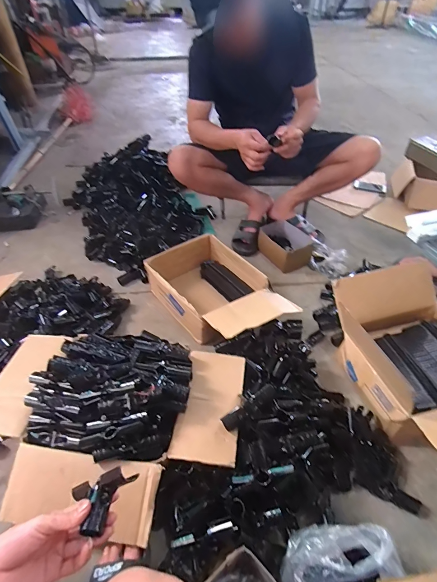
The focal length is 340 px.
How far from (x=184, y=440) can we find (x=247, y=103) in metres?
1.384

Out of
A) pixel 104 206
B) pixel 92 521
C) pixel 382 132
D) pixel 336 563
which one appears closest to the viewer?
pixel 92 521

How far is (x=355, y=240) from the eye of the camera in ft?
4.491

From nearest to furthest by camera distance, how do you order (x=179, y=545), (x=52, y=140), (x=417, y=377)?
(x=179, y=545) < (x=417, y=377) < (x=52, y=140)

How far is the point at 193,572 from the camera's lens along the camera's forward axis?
25.30 inches

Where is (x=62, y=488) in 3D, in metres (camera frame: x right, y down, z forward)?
(-0.309, 0.394, 0.677)

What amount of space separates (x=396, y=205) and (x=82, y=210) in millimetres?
1462

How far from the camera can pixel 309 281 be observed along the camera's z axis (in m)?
1.255

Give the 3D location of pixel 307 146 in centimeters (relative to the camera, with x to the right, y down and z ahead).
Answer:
(35.5, -57.9, 136.2)

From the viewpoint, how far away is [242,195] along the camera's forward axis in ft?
4.615

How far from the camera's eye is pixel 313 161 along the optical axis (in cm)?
138.6

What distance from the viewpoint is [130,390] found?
0.691m

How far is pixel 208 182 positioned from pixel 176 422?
932 millimetres

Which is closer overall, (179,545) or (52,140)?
(179,545)

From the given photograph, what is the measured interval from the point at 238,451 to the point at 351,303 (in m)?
0.499

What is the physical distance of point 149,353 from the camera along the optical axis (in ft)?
2.659

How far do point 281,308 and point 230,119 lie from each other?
1014mm

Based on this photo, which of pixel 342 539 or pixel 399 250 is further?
pixel 399 250

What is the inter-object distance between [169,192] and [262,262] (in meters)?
0.669

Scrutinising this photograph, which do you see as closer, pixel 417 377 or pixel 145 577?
pixel 145 577

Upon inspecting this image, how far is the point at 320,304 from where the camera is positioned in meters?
1.149

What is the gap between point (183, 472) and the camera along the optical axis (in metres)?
0.692

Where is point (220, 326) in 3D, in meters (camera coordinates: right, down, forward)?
(0.004, 0.094, 0.890)
